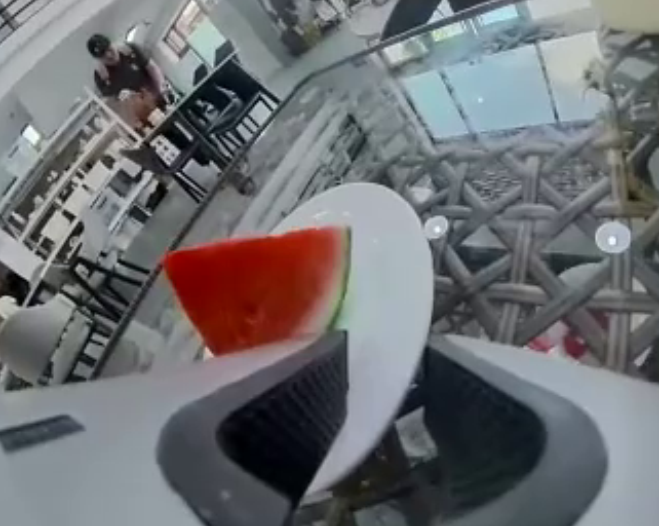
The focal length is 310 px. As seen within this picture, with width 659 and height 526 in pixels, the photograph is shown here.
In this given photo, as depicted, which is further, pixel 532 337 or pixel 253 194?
pixel 253 194

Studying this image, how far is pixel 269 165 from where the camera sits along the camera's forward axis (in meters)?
0.339

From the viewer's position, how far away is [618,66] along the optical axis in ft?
0.359

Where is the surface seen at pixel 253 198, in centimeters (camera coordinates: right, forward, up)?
(-8.2, 32.8, 6.6)

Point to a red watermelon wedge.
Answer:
[259,284]

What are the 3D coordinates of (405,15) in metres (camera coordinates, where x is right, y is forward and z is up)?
(0.139, 0.474, 0.485)

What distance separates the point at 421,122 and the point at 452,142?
1.60 inches

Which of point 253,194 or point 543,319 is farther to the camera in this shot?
point 253,194

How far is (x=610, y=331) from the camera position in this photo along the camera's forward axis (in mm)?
89

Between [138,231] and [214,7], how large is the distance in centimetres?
348.6

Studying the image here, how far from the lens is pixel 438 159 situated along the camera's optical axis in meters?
0.184

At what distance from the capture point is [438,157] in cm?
18.5

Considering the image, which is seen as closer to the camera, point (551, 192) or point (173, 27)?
point (551, 192)

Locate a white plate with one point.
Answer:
[386, 237]

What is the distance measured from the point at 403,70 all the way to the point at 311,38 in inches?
172.10

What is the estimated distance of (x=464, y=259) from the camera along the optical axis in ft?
0.474

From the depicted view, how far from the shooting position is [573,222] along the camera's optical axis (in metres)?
0.112

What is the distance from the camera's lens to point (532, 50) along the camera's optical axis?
161mm

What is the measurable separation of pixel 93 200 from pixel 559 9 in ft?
12.546
